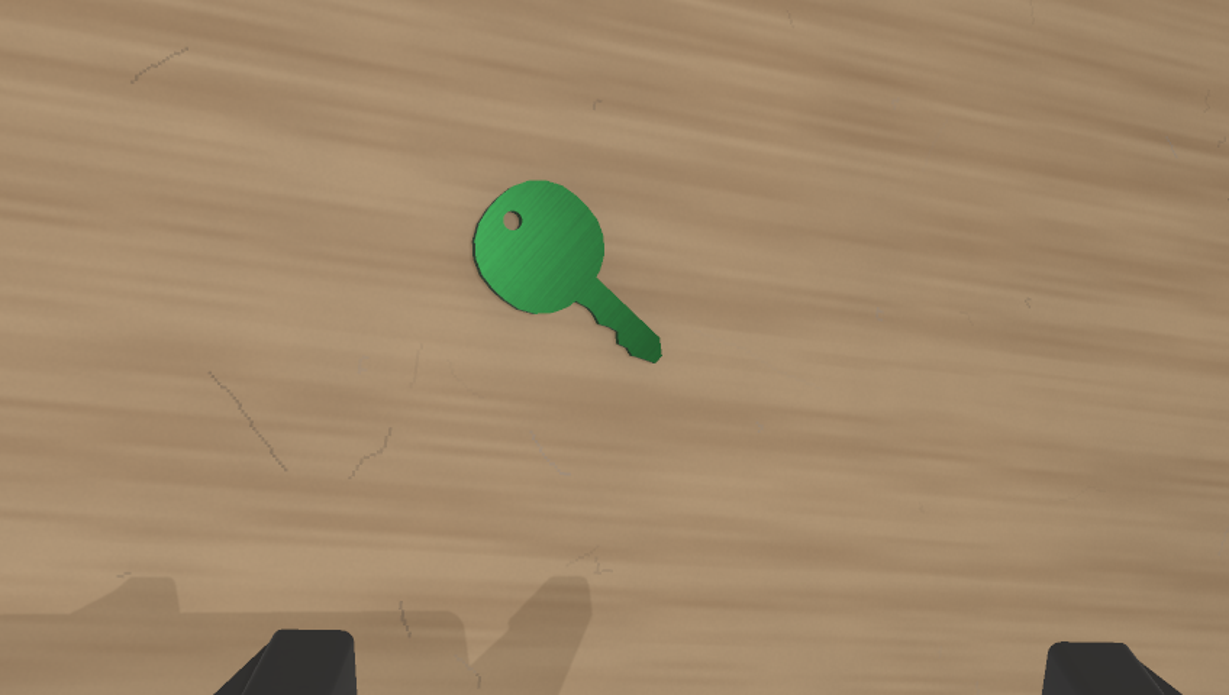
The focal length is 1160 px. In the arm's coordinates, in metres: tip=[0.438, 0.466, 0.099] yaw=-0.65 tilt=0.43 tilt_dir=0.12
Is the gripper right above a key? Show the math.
Key: pixel (554, 261)
Going straight down, the gripper lands at: (476, 511)
Gap right in the picture ≈ 0.015 m
Gap up in the picture ≈ 0.051 m
Picture right, in the arm's axes = (cos(yaw), sin(yaw)) = (cos(-0.65), sin(-0.65)) = (0.796, -0.605)
Picture up, in the arm's axes = (-sin(yaw), cos(yaw)) = (0.605, 0.796)
Move = gap right × picture right + gap up × picture up = 0.015 × (0.796, -0.605) + 0.051 × (0.605, 0.796) = (0.043, 0.032) m
Goal = tip + move = (0.438, 0.466) + (0.043, 0.032) = (0.481, 0.498) m
Length of the move = √(0.043² + 0.032²) = 0.054 m
Lined up (within 0.02 m)? 0.054 ≥ 0.02, so no
